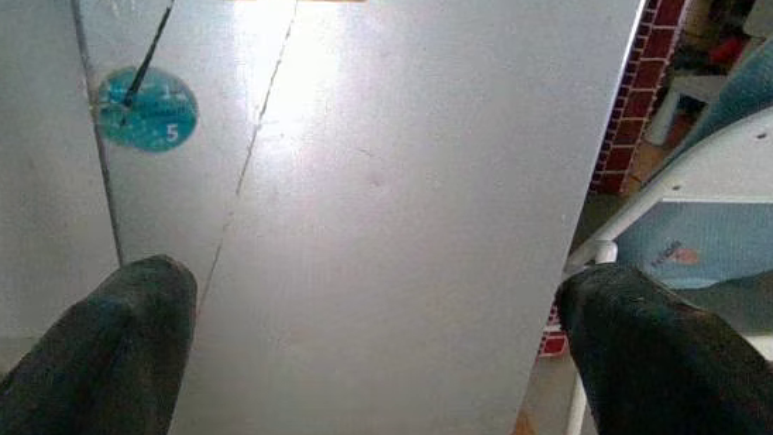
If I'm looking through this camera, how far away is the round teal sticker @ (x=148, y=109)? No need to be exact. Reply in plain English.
The round teal sticker @ (x=148, y=109) is at a depth of 18 inches.
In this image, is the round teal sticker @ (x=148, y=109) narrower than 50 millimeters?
No
